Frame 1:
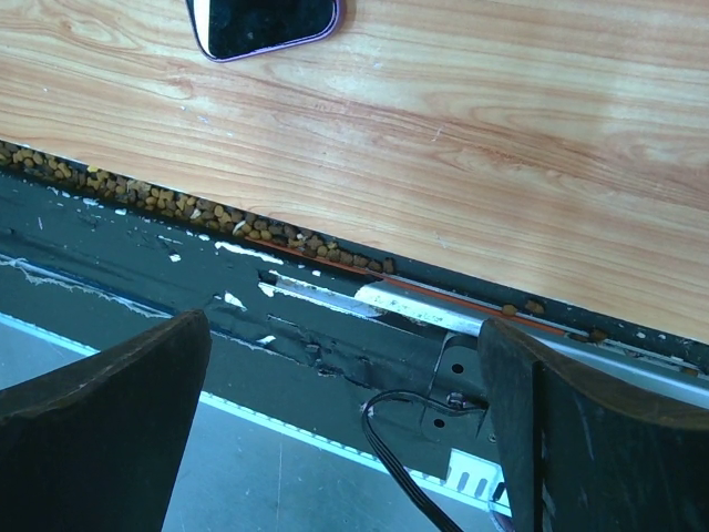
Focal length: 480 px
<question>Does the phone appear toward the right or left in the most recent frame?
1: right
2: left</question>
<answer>2</answer>
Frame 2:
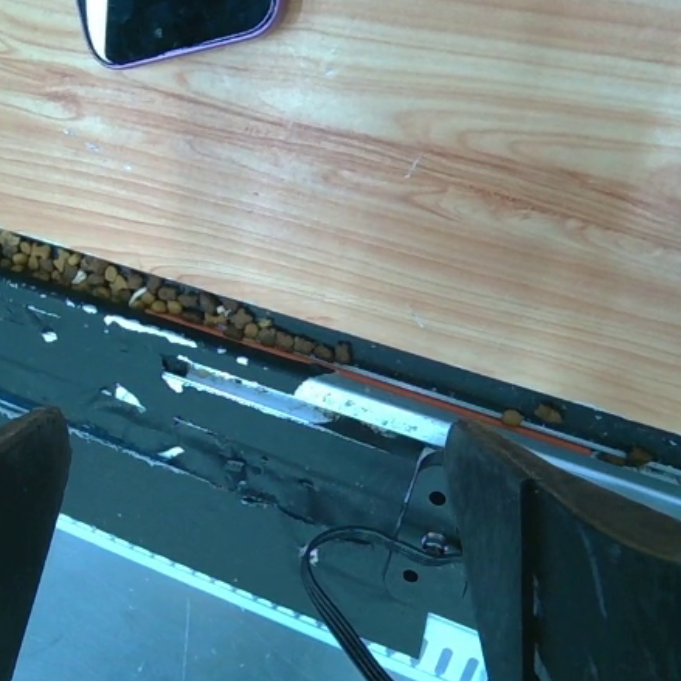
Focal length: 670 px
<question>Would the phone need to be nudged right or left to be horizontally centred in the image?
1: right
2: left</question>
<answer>1</answer>
